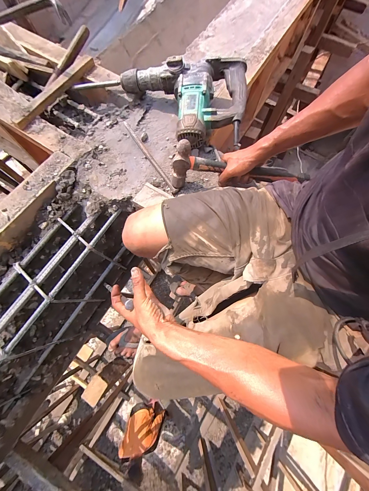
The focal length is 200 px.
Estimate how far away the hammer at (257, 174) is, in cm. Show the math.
Edge pixels: (171, 183), (306, 176)
Physical span parallel to the image plane ≈ 34.3 cm
Span in pixels = √((306 - 171)² + (183 - 176)²) = 135 px
Depth = focal length × physical span / span in pixels = 200 × 34.3 / 135 = 50.8 cm
